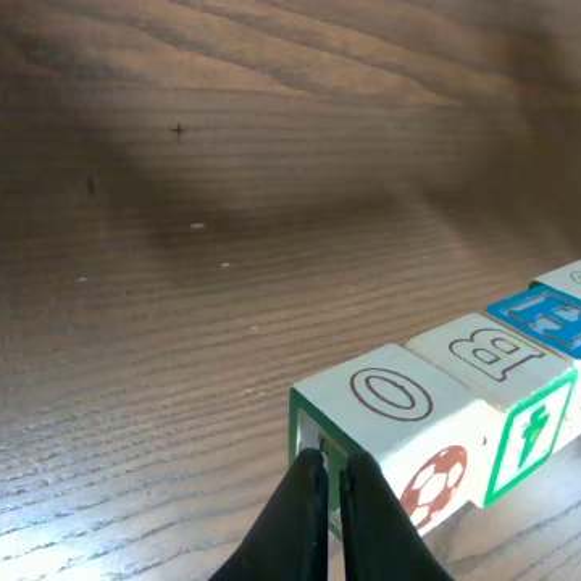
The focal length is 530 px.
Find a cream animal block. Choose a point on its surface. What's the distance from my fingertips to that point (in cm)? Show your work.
Where the fingertips would meet: pixel (331, 477), depth ≈ 9.5 cm
Cream animal block: pixel (384, 405), depth ≈ 10.1 cm
Forward = object depth − fingertip depth = 10.1 − 9.5 = 0.6 cm
Right of the fingertips ≈ 1.0 cm
Down from the fingertips ≈ -1.2 cm
Straight-line distance = √(forward² + right² + down²) = √(0.6² + 1.0² + (-1.2)²) = 1.7 cm
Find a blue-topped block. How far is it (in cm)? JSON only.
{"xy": [567, 323], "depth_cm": 13.6}
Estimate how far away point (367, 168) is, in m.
0.24
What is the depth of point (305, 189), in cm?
22.3
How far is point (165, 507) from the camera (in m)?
0.18
